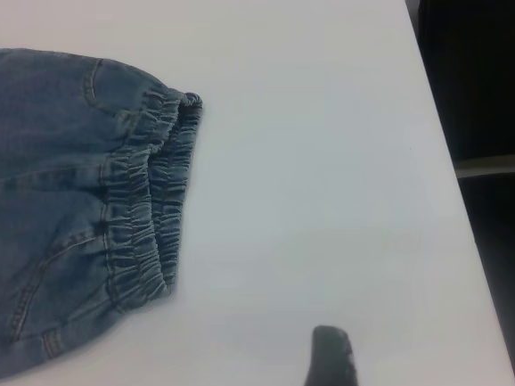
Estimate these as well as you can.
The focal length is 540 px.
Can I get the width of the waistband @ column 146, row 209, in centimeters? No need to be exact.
About 7 centimeters across.

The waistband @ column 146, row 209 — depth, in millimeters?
Looks like 464 millimeters.

